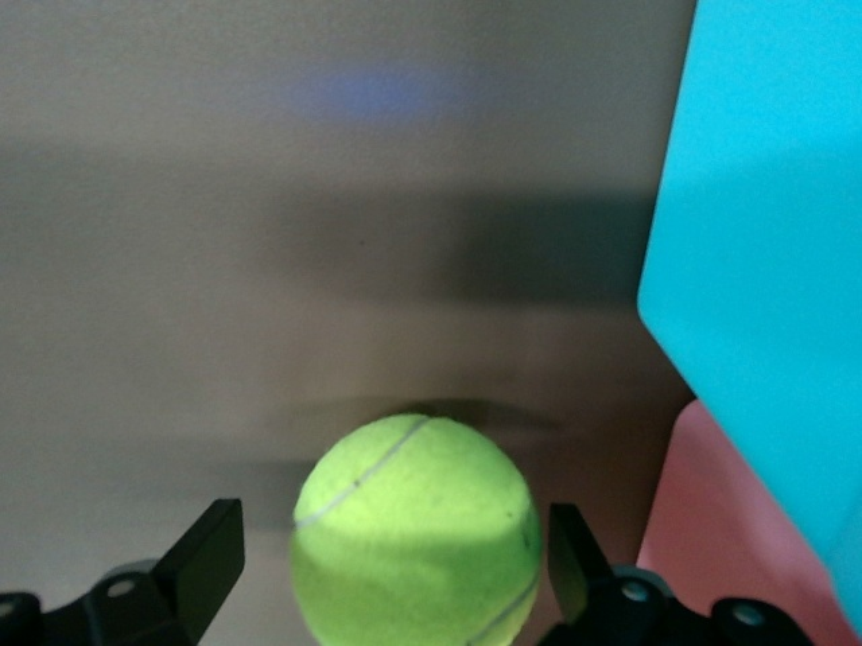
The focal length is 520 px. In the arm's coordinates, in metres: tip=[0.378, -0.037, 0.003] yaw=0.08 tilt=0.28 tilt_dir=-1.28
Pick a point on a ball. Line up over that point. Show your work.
Ball: pixel (419, 540)
Where the gripper would land: (399, 501)
Offset right in the picture ≈ 0.005 m
Offset up in the picture ≈ 0.027 m (as if seen from straight overhead; perspective puts the point's pixel below the landing spot)
Picture right, in the arm's axes = (cos(yaw), sin(yaw)) = (cos(0.08), sin(0.08)) = (0.997, 0.080)
Picture up, in the arm's axes = (-sin(yaw), cos(yaw)) = (-0.080, 0.997)
Move = offset right × picture right + offset up × picture up = 0.005 × (0.997, 0.080) + 0.027 × (-0.080, 0.997) = (0.003, 0.027) m
Goal = tip + move = (0.378, -0.037) + (0.003, 0.027) = (0.381, -0.010) m
Distance to move = √(0.003² + 0.027²) = 0.027 m
Already lined up (within 0.02 m)? 0.027 ≥ 0.02, so no
